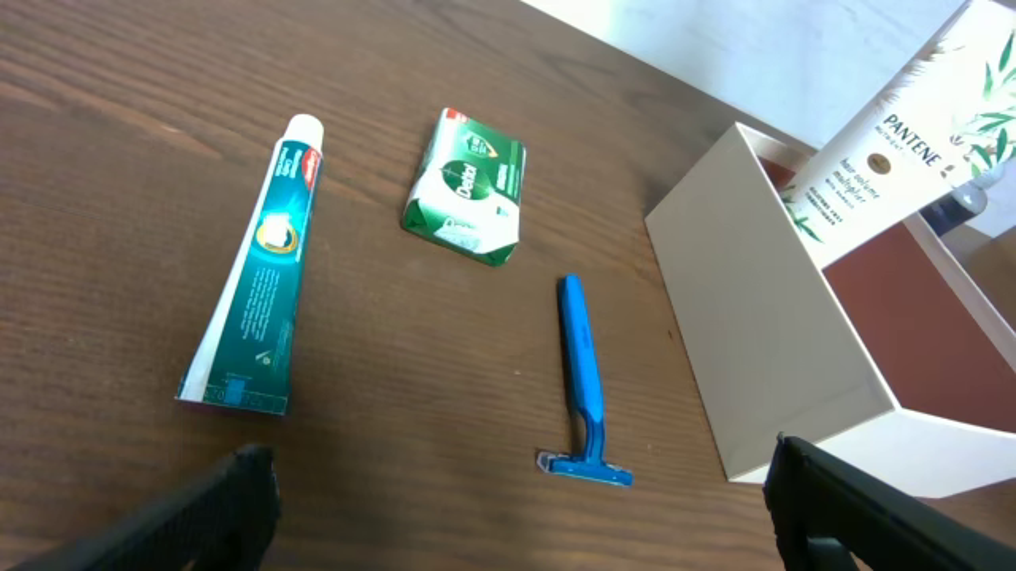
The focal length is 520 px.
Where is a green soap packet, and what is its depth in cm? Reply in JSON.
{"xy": [464, 203], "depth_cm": 25.5}
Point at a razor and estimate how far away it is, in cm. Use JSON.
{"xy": [583, 467], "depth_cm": 21.7}
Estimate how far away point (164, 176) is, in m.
0.219
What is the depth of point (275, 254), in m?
0.204
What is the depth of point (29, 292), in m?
0.171
